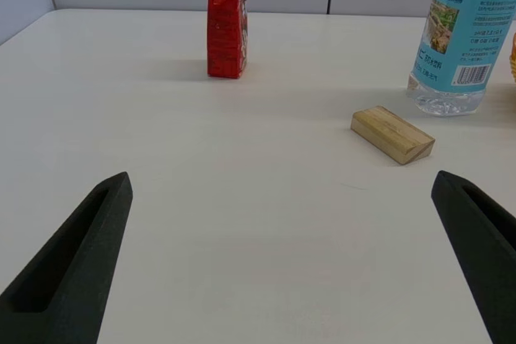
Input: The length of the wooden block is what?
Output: 7 cm
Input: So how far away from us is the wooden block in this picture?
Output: 31 cm
